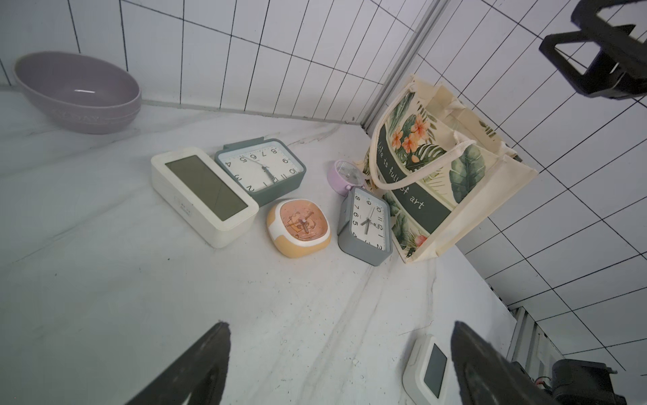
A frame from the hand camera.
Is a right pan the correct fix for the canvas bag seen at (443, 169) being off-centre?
yes
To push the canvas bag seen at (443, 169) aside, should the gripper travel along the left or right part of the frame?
right
